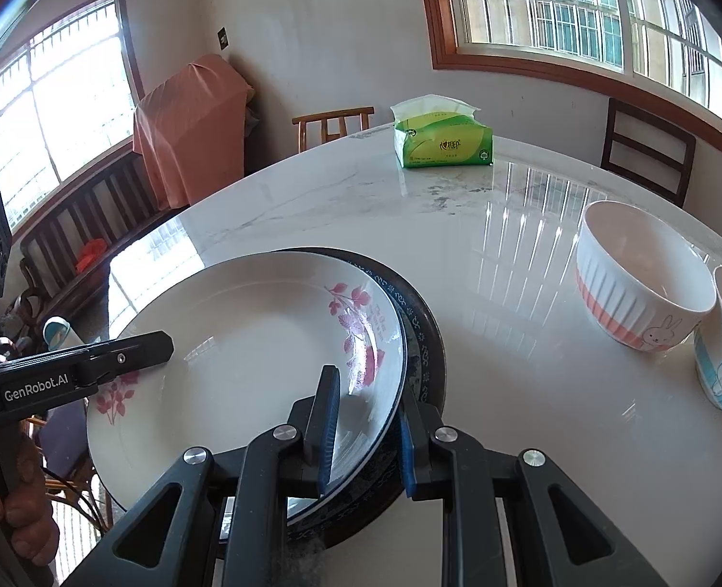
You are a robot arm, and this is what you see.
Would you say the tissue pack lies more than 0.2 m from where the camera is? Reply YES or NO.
YES
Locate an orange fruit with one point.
not in frame
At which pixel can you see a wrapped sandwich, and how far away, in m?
not in view
